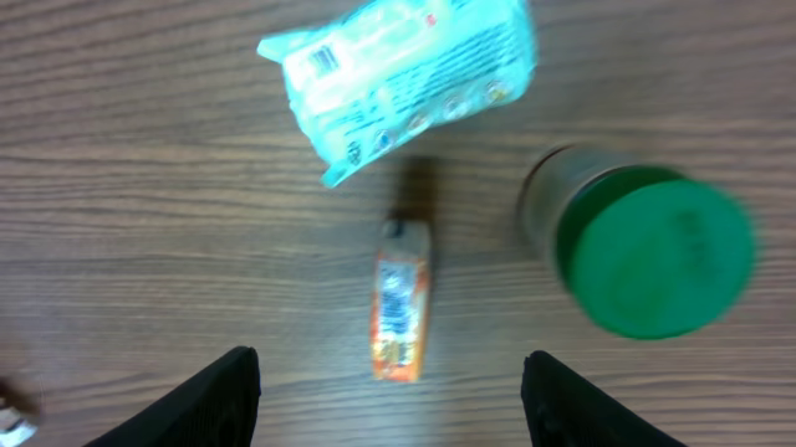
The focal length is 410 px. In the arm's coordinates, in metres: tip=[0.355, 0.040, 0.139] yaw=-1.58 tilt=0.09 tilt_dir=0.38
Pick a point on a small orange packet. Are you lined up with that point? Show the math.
Small orange packet: pixel (402, 284)
Spot straight below the gripper: (404, 196)
Error right in the picture ≈ 0.000 m
Error up in the picture ≈ -0.027 m
Picture right, in the arm's axes = (cos(yaw), sin(yaw)) = (cos(-1.58), sin(-1.58)) = (-0.009, -1.000)
Picture up, in the arm's axes = (-sin(yaw), cos(yaw)) = (1.000, -0.009)
Move = error right × picture right + error up × picture up = 0.000 × (-0.009, -1.000) + (-0.027) × (1.000, -0.009) = (-0.027, 0.000) m
Goal = tip + move = (0.355, 0.040) + (-0.027, 0.000) = (0.328, 0.040) m
Distance to move = √((-0.027)² + 0.000²) = 0.027 m
Lined up (within 0.02 m)? 0.027 ≥ 0.02, so no
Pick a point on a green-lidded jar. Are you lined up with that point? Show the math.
Green-lidded jar: pixel (639, 234)
Spot straight below the gripper: (404, 196)
Error right in the picture ≈ 0.085 m
Error up in the picture ≈ 0.013 m (measured parallel to the ground, though from here the point appears below the landing spot)
Picture right, in the arm's axes = (cos(yaw), sin(yaw)) = (cos(-1.58), sin(-1.58)) = (-0.009, -1.000)
Picture up, in the arm's axes = (-sin(yaw), cos(yaw)) = (1.000, -0.009)
Move = error right × picture right + error up × picture up = 0.085 × (-0.009, -1.000) + 0.013 × (1.000, -0.009) = (0.012, -0.085) m
Goal = tip + move = (0.355, 0.040) + (0.012, -0.085) = (0.367, -0.045) m
Distance to move = √(0.012² + (-0.085)²) = 0.086 m
Lined up (within 0.02 m)? 0.086 ≥ 0.02, so no
